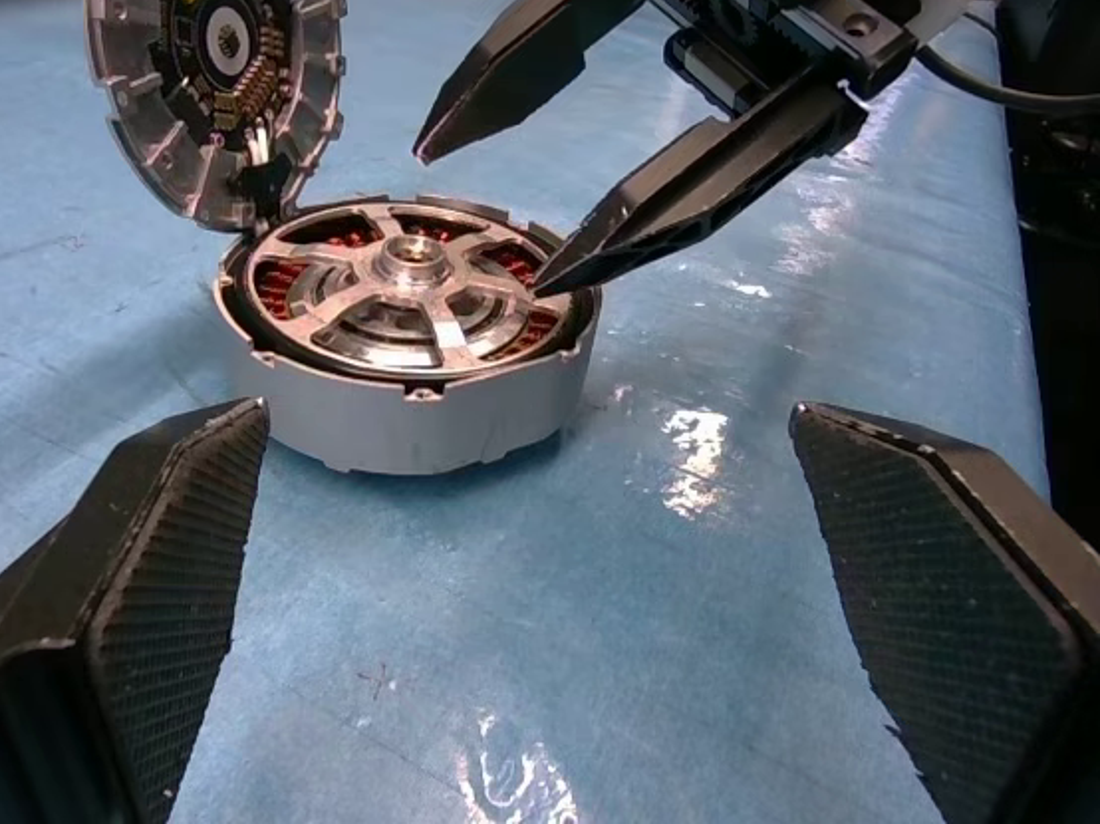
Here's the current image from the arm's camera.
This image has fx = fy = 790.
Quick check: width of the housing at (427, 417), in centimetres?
About 7.9 centimetres.

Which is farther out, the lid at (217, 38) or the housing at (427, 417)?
The lid.

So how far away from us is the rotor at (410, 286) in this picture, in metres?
About 0.190 metres.

